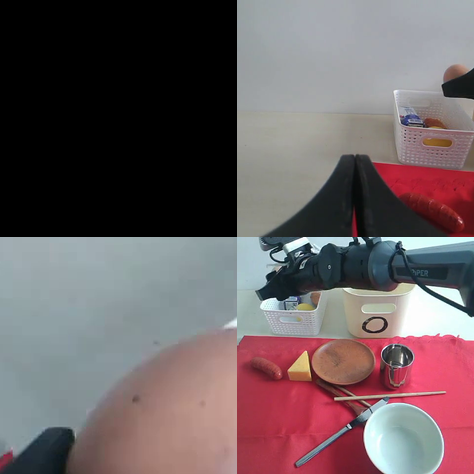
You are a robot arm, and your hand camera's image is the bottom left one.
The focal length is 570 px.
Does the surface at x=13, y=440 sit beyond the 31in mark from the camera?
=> No
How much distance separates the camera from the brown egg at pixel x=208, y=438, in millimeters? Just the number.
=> 91
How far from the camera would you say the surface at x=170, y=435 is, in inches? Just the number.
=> 3.6
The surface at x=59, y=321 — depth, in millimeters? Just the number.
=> 390
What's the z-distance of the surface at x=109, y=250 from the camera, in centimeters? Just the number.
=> 43.3
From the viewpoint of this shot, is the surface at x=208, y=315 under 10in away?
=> No
